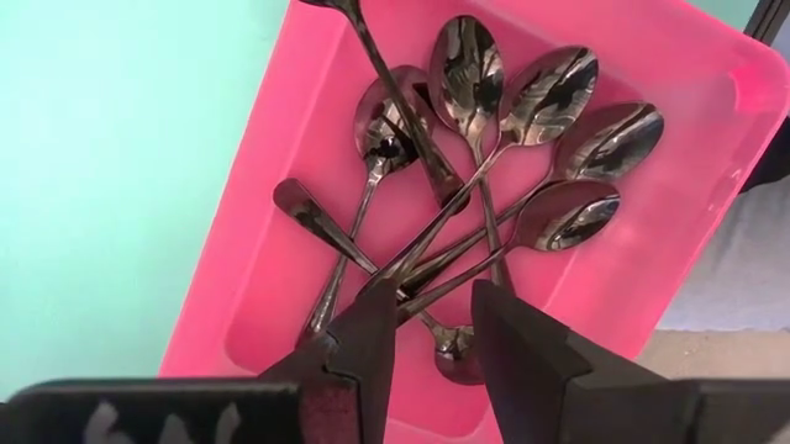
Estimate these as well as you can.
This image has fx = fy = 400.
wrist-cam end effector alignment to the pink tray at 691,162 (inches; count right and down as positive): [+5, -1]
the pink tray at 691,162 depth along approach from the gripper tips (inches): 3
